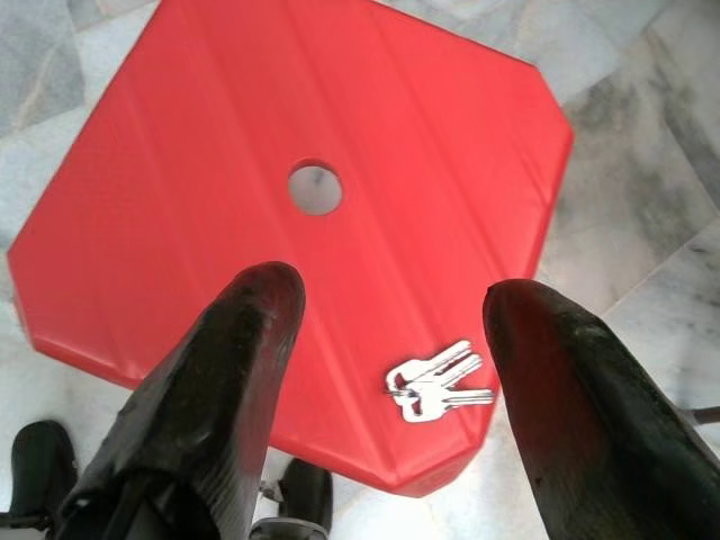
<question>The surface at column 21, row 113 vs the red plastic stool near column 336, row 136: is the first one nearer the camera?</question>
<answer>No</answer>
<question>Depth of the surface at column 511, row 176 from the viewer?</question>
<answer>Looking through the camera, the surface at column 511, row 176 is about 27.1 cm away.</answer>
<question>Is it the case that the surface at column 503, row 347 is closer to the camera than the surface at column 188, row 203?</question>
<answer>Yes</answer>
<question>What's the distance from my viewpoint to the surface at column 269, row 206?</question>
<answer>In camera coordinates, the surface at column 269, row 206 has a depth of 24.9 cm.</answer>
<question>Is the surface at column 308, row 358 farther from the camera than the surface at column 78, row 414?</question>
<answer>No</answer>
